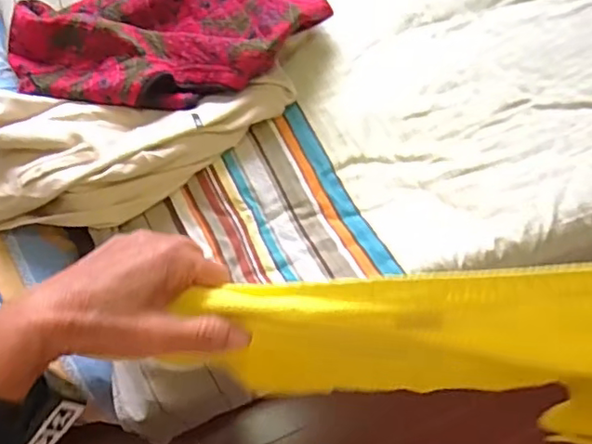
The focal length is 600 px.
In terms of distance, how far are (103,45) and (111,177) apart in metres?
0.244

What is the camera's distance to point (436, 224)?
103.8 centimetres

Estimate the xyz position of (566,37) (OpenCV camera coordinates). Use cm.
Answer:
(48.7, -33.7, 115.3)

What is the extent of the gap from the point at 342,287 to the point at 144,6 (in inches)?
34.66

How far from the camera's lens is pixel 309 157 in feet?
3.473

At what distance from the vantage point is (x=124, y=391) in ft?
2.958

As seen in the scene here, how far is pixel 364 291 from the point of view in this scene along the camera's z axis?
0.344m

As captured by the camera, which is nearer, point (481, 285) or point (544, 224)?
point (481, 285)

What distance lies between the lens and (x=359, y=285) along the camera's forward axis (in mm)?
344

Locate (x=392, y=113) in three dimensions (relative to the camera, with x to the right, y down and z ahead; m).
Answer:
(0.169, -0.193, 1.091)

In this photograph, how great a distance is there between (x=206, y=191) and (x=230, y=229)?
0.263 ft

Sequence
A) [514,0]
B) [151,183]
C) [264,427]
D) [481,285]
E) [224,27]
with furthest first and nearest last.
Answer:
[264,427] → [514,0] → [224,27] → [151,183] → [481,285]

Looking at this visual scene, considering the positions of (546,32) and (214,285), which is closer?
(214,285)

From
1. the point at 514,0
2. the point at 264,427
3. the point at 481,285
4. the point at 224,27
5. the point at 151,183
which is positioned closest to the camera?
the point at 481,285

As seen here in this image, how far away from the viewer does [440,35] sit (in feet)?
3.809

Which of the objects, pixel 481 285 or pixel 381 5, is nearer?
pixel 481 285

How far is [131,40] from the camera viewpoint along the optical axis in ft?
3.236

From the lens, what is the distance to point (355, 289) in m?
0.345

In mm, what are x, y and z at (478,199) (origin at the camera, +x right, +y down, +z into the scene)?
(304, -39, 1056)

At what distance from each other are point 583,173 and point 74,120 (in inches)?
33.28

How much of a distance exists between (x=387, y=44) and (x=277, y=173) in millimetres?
336

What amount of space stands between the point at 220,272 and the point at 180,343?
0.054 m

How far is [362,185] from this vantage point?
1.047 meters
